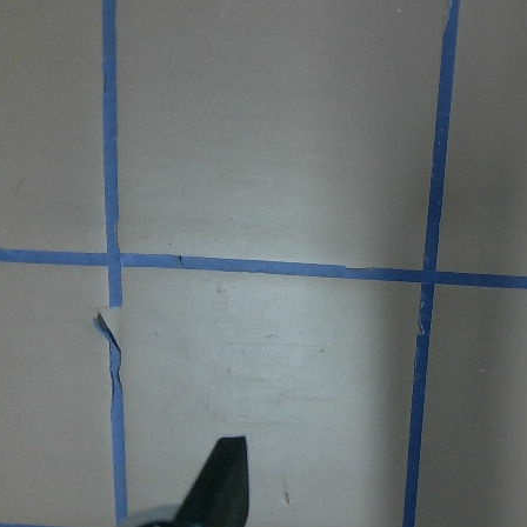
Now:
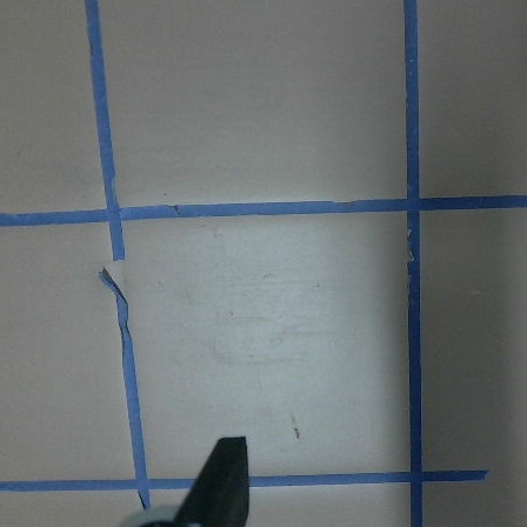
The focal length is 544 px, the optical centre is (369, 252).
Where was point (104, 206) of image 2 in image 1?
[104, 250]
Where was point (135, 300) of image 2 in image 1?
[129, 349]
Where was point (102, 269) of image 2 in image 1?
[97, 315]
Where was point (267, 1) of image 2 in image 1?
[296, 55]
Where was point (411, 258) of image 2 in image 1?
[421, 331]
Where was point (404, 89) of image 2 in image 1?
[430, 159]
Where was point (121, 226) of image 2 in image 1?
[121, 272]
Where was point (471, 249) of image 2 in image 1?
[484, 327]
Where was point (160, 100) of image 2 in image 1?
[173, 147]
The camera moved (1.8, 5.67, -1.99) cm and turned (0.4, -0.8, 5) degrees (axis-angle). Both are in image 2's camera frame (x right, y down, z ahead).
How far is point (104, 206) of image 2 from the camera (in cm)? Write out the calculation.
Match in image 1: (104, 250)
Lens distortion: small
Without the rotation = (104, 250) rotated by (-0.4, 0.8, -5) degrees = (114, 276)
Parallax in y = 276 - 206 = 70 px
Pixels from centre = 276 - 252 = 24 px
Depth = (focal length · move down - pixels from centre · move ahead) / parallax = (544 · 5.67 - 24 · (-1.99)) / 70 = (3084.48 - (-47.76)) / 70 = 3132.24 / 70 = 44.7 cm
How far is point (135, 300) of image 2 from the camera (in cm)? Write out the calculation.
Match in image 1: (129, 349)
Lens distortion: small
Without the rotation = (129, 349) rotated by (-0.4, 0.8, -5) degrees = (147, 372)
Parallax in y = 372 - 300 = 72 px
Pixels from centre = 372 - 252 = 120 px
Depth = (focal length · move down - pixels from centre · move ahead) / parallax = (544 · 5.67 - 120 · (-1.99)) / 72 = (3084.48 - (-238.8)) / 72 = 3323.28 / 72 = 46.2 cm
